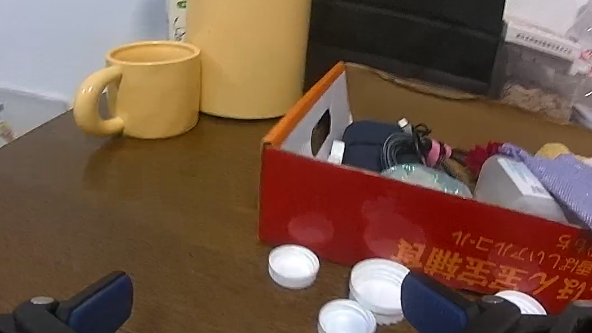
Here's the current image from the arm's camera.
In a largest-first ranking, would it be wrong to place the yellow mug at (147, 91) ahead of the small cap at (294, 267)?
No.

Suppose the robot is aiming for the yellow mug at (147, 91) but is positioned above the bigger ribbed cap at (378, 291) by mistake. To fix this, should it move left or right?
Left.

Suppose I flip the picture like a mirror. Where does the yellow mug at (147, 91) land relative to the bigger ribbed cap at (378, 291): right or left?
Right.

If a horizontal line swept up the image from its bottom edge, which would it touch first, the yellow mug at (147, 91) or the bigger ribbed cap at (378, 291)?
The bigger ribbed cap.

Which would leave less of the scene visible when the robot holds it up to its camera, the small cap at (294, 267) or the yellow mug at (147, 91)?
The yellow mug.

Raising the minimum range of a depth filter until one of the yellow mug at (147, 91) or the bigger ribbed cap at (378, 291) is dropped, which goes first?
The bigger ribbed cap.

